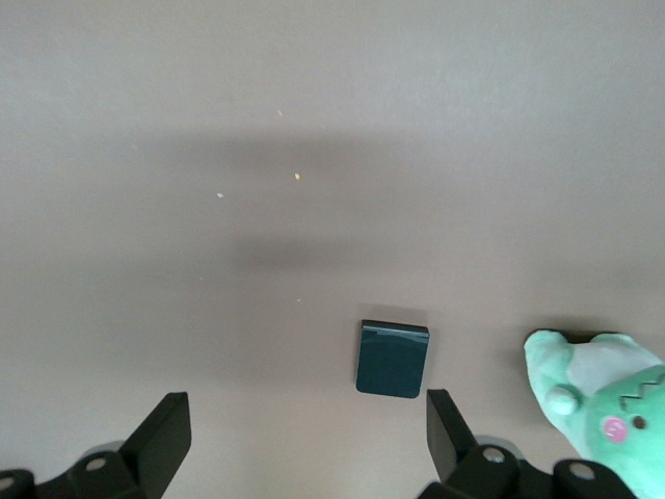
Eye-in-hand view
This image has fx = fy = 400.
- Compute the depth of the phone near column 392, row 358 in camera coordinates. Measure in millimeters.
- about 429 millimeters
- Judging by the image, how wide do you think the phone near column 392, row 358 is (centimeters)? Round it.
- about 7 centimeters
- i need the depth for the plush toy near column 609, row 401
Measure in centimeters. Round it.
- about 29 centimeters
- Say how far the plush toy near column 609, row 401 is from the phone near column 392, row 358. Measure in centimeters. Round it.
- about 20 centimeters
